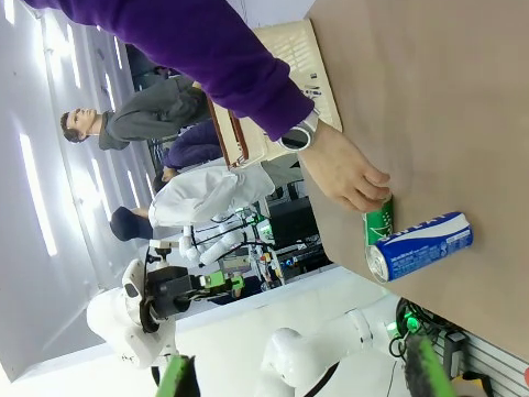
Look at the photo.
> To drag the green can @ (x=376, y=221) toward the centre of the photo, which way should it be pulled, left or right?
left
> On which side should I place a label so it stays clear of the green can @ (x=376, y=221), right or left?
left
